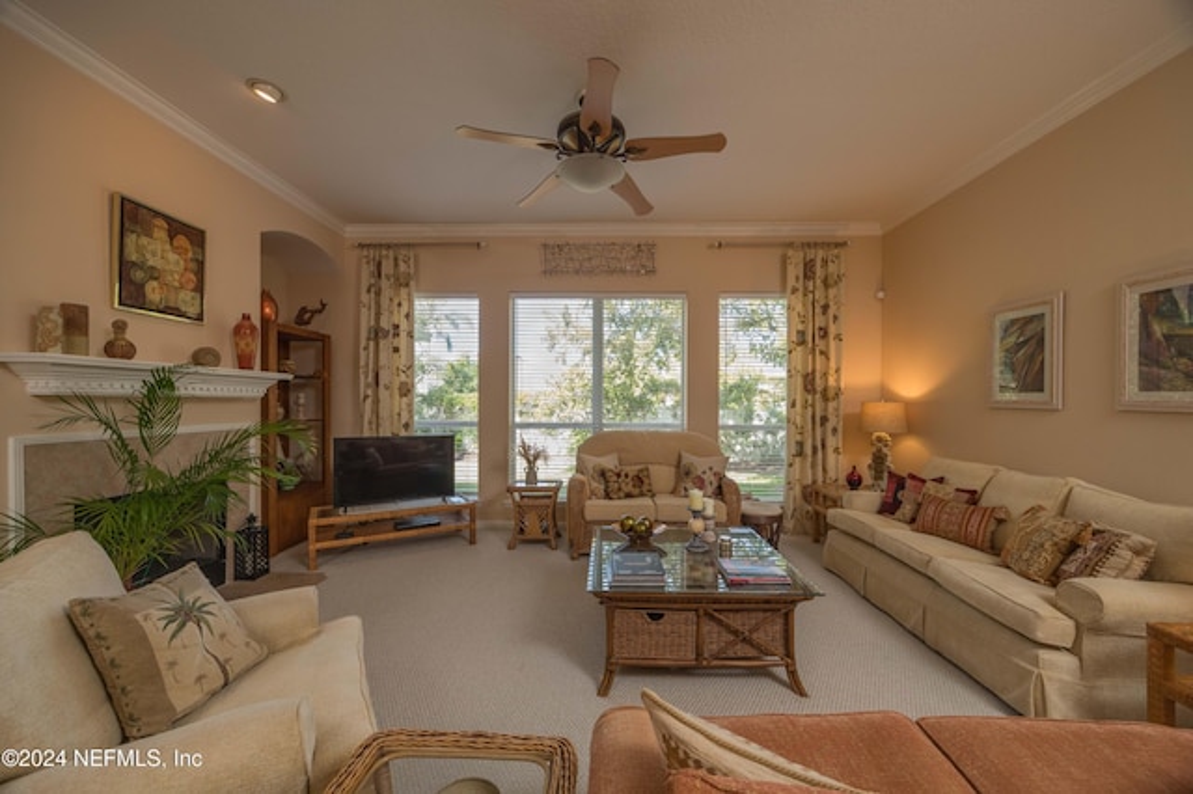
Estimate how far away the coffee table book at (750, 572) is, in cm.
225.1
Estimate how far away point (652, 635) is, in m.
2.145
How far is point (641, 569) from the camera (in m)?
2.295
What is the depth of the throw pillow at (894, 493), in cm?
339.7
